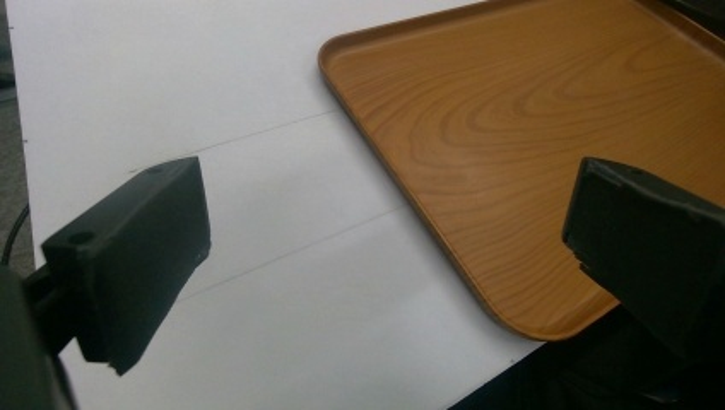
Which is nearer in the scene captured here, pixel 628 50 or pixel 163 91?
pixel 163 91

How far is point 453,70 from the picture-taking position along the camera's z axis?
1.016 ft

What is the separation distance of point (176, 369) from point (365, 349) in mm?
89

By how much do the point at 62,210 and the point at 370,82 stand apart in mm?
217

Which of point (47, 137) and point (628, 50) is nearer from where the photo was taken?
point (47, 137)

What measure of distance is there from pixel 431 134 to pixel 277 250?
13.7 cm

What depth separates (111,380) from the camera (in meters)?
0.17

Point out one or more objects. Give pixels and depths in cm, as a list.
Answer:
- white sheet (212,128): 24.9 cm

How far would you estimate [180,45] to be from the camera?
290mm

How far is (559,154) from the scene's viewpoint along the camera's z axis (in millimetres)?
272

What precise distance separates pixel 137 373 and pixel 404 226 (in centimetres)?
15.5

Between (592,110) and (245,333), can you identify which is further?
(592,110)

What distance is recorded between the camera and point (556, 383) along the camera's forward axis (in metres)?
0.19

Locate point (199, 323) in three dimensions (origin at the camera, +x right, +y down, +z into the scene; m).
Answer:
(-0.081, 0.059, 0.183)

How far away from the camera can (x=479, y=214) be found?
236 mm

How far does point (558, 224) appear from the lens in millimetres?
239

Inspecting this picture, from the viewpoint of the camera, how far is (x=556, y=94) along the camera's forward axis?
0.31 m

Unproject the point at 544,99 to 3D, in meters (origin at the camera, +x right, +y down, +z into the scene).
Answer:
(0.149, -0.086, 0.302)
